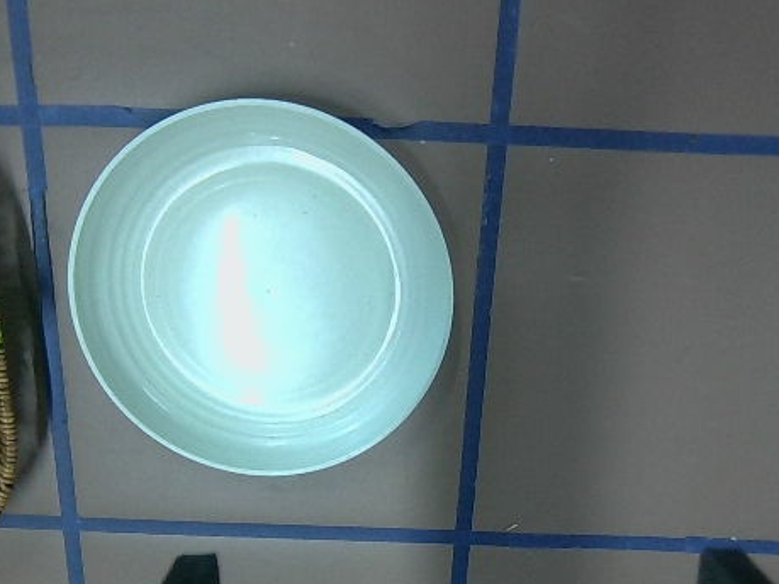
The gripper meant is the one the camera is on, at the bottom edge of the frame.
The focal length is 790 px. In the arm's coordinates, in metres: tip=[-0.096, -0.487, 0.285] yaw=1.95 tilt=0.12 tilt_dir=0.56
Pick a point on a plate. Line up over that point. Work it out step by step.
Plate: pixel (260, 274)
Going straight down, the gripper lands at: (422, 285)
Gap right in the image: about -0.085 m
Gap up in the image: about 0.007 m
Image right, in the arm's axes = (cos(yaw), sin(yaw)) = (cos(1.95), sin(1.95)) = (-0.370, 0.929)
Image up, in the arm's axes = (-sin(yaw), cos(yaw)) = (-0.929, -0.370)
Move = gap right * image right + gap up * image up = -0.085 * (-0.370, 0.929) + 0.007 * (-0.929, -0.370) = (0.025, -0.082) m
Target = tip + move = (-0.096, -0.487) + (0.025, -0.082) = (-0.071, -0.569) m
Length of the move = sqrt(0.025^2 + (-0.082)^2) = 0.086 m
Lined up to begin with (within 0.02 m)? 0.086 >= 0.02, so no
